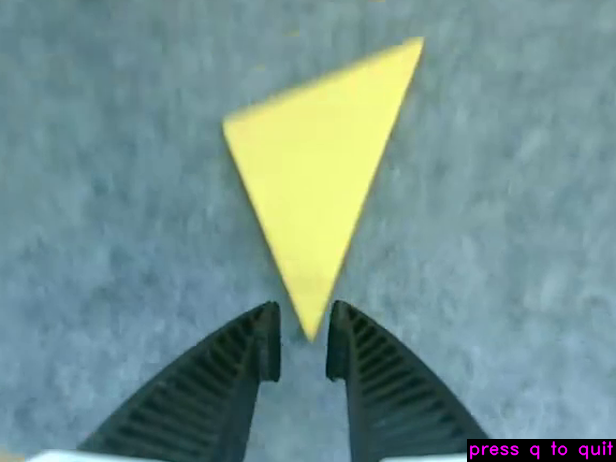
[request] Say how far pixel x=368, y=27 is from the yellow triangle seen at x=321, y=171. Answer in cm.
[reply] 5.5 centimeters
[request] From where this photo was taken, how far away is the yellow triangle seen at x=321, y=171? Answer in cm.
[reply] 15.5 centimeters
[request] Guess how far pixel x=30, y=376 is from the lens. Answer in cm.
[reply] 15.0 centimeters
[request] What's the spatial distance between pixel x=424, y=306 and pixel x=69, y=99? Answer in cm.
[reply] 13.8 centimeters
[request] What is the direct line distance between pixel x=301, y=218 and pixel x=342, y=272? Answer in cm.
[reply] 2.1 centimeters
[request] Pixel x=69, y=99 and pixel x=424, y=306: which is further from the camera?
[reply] pixel x=69, y=99
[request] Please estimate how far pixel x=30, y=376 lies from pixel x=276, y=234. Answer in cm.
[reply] 8.7 centimeters
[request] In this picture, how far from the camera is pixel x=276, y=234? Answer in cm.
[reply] 15.1 centimeters
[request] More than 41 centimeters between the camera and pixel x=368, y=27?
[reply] no
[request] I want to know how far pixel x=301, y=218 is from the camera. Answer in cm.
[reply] 15.2 centimeters
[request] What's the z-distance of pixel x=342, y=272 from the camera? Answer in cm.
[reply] 15.0 centimeters
